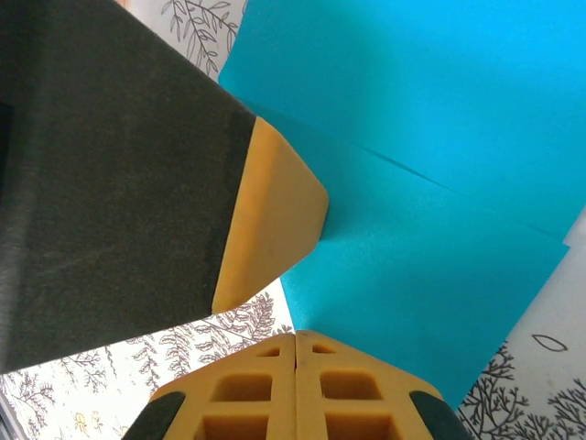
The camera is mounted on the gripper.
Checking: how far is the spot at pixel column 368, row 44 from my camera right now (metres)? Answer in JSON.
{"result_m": 0.087}

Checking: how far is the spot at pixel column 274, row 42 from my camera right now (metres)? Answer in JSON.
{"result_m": 0.102}

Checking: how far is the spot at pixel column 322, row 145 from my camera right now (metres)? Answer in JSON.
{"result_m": 0.096}

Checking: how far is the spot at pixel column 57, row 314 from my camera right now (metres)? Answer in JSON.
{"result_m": 0.052}

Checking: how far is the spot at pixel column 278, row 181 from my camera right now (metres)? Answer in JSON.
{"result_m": 0.068}

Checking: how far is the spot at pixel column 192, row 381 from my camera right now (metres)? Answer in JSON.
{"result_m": 0.068}

